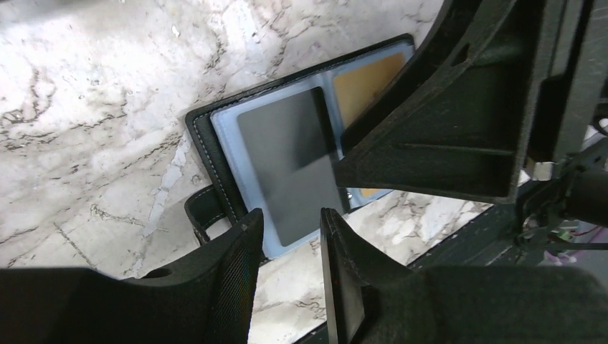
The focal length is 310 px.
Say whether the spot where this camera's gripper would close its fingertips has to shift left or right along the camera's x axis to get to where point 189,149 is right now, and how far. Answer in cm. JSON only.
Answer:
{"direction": "left", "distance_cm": 5.5}

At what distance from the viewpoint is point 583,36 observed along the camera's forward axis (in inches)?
4.15

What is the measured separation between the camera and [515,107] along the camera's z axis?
120mm

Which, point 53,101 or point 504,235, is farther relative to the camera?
point 504,235

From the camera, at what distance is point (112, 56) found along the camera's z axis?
0.457 feet

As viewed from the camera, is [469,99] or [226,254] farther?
[469,99]

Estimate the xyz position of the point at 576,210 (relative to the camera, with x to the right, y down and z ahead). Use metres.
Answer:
(0.311, 0.040, 0.355)

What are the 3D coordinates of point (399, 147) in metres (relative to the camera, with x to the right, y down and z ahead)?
(0.044, -0.013, 0.147)

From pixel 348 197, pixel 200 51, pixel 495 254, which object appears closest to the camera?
pixel 200 51

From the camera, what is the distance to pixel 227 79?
0.165 meters

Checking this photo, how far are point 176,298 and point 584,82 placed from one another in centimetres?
14.6

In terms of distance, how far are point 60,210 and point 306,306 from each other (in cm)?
16.4

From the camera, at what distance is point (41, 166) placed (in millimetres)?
137

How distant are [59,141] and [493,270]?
0.169 m

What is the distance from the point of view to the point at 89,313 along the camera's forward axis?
0.111 feet

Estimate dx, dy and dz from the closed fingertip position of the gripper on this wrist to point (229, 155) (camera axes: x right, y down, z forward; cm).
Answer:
(-3.4, -3.0, 1.6)

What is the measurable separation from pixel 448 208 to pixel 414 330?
0.271m

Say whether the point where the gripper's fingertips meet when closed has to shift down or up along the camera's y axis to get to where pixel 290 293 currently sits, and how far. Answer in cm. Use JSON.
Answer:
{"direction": "down", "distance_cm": 6.5}

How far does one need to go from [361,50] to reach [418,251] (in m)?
0.179

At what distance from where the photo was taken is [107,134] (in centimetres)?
14.5

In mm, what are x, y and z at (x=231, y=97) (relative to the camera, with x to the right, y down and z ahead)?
(-40, -41, 164)

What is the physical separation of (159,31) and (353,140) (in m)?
0.118

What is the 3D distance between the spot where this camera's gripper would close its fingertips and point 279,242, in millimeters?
48

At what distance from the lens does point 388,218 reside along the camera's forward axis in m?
0.248

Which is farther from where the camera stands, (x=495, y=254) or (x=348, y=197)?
(x=495, y=254)

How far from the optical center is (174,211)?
0.168 metres

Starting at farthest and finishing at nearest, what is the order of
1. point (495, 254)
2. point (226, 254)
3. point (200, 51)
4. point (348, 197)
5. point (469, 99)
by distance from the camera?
point (495, 254) → point (348, 197) → point (200, 51) → point (469, 99) → point (226, 254)
